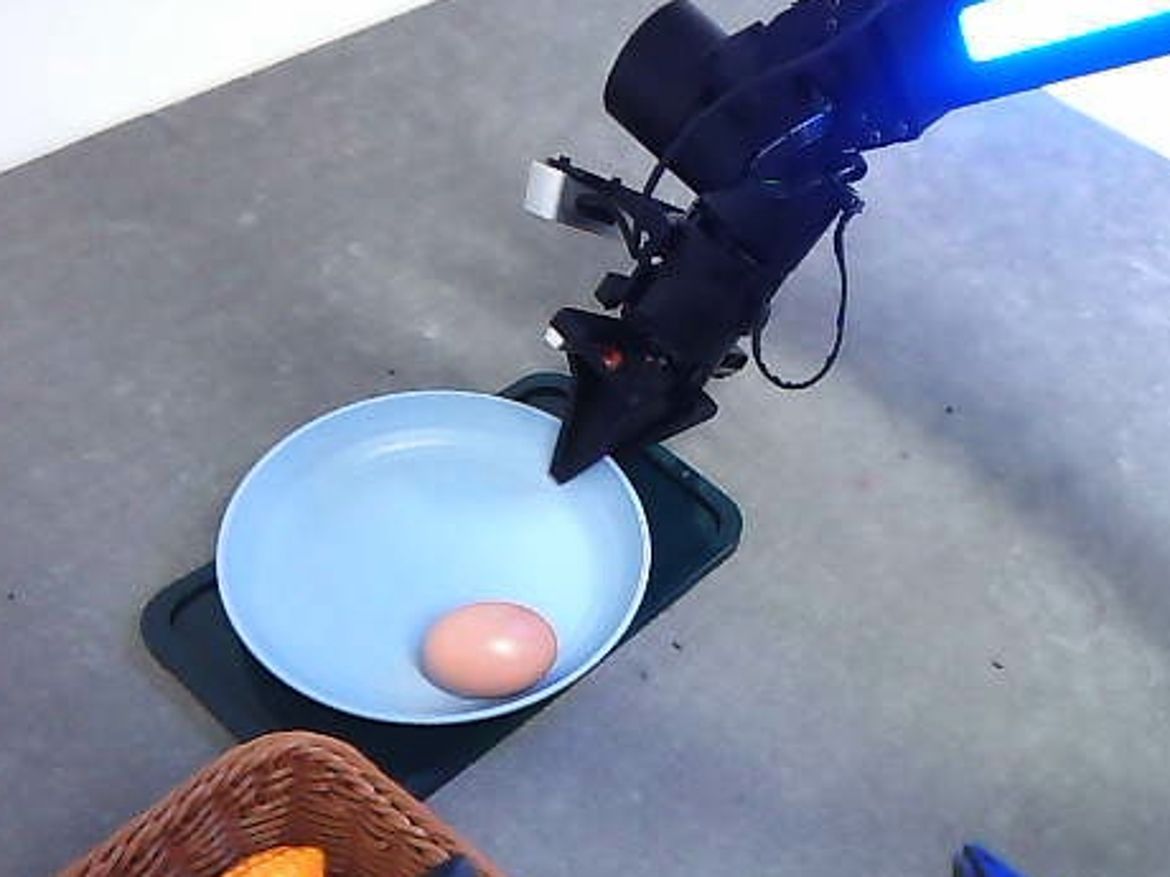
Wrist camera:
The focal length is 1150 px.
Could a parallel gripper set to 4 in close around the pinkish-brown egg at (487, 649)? yes
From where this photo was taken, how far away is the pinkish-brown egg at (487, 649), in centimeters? 51.7 cm, roughly.
